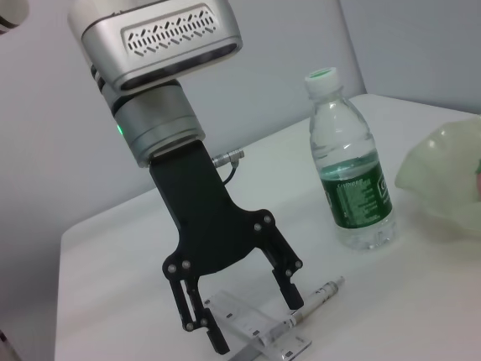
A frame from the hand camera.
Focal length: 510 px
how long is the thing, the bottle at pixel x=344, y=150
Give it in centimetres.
I make the bottle at pixel x=344, y=150 about 18cm.
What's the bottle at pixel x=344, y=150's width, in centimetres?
Approximately 6cm.
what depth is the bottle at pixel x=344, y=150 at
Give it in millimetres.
It's roughly 460mm from the lens.
